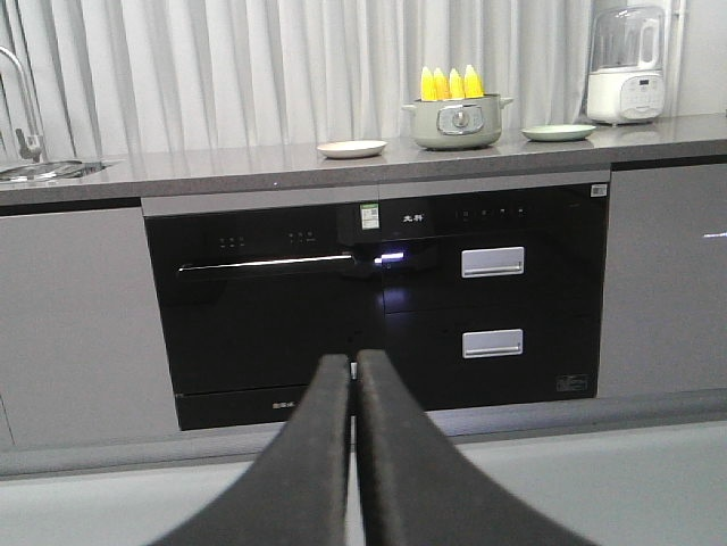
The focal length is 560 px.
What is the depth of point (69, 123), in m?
1.942
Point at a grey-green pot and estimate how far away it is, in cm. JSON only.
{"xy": [457, 124], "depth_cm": 146.7}
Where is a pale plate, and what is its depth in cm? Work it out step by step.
Position in the image: (351, 148)
Edges: (319, 151), (385, 147)
Span in the image = sqrt((385 - 319)^2 + (151 - 147)^2) = 66 px
Physical span: about 17.9 cm
Depth = focal length * physical span / span in the image = 560 * 17.9 / 66 = 151.9 cm
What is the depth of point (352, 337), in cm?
152.5
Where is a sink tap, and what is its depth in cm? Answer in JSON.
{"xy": [33, 142], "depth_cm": 179.9}
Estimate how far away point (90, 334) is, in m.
1.474
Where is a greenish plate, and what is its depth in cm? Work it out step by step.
Position in the image: (559, 132)
Edges: (523, 133), (592, 133)
Span in the image = 592 - 523 = 69 px
Physical span: about 18.1 cm
Depth = focal length * physical span / span in the image = 560 * 18.1 / 69 = 146.9 cm
